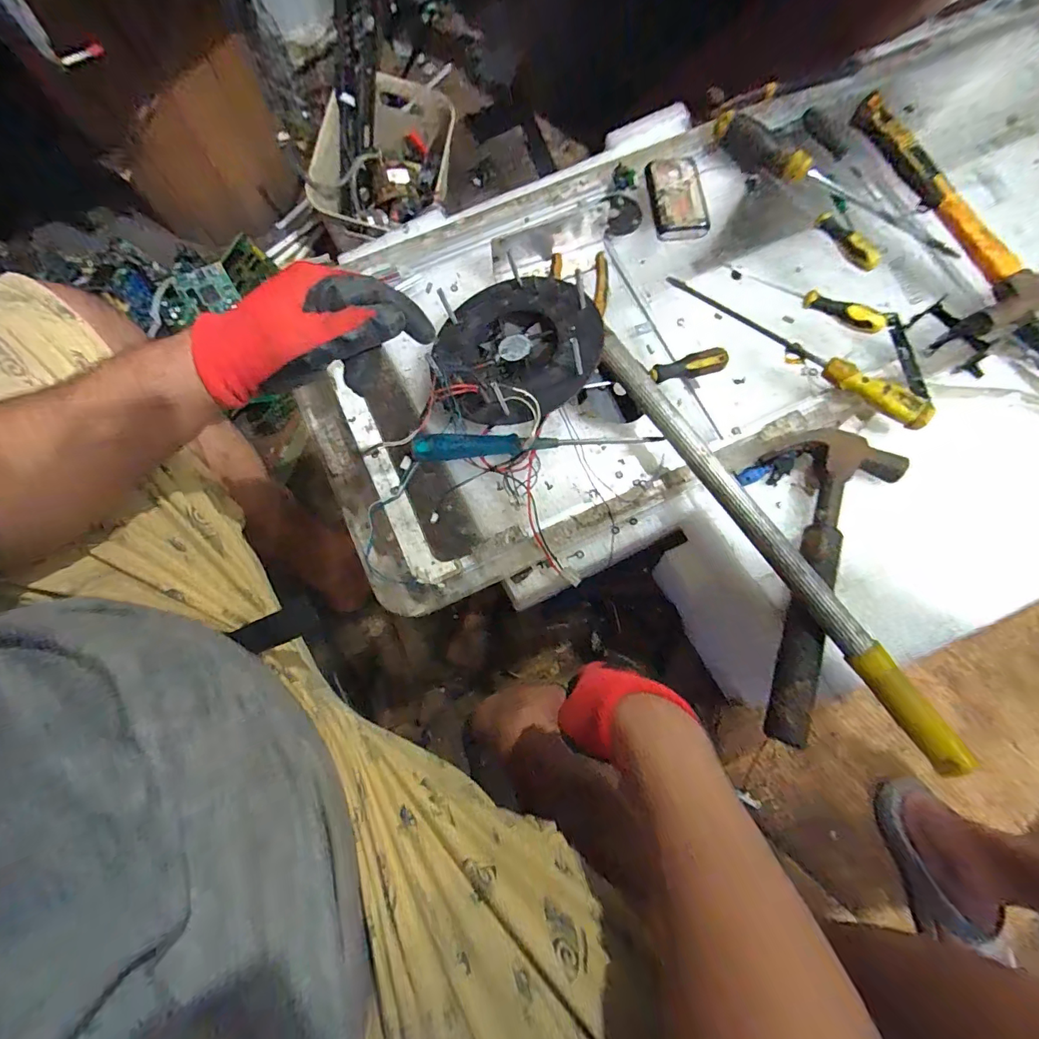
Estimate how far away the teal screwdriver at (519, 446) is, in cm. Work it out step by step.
Edges: (412, 440), (664, 440)
Physical span across the line of sight ≈ 25.0 cm
Span in pixels = 664 - 412 = 252 px
Focal length ≈ 460 px
Depth = focal length · physical span / span in pixels = 460 · 25.0 / 252 = 45.6 cm
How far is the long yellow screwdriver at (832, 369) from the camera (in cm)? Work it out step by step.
Edges: (668, 276), (930, 421)
Physical span across the line of sight ≈ 31.6 cm
Span in pixels = √((930 - 668)² + (421 - 276)²) = 299 px
Depth = focal length · physical span / span in pixels = 460 · 31.6 / 299 = 48.6 cm
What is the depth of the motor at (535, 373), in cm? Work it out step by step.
Edges: (430, 352), (601, 352)
Physical span across the line of sight ≈ 17.2 cm
Span in pixels = 601 - 430 = 171 px
Depth = focal length · physical span / span in pixels = 460 · 17.2 / 171 = 46.3 cm
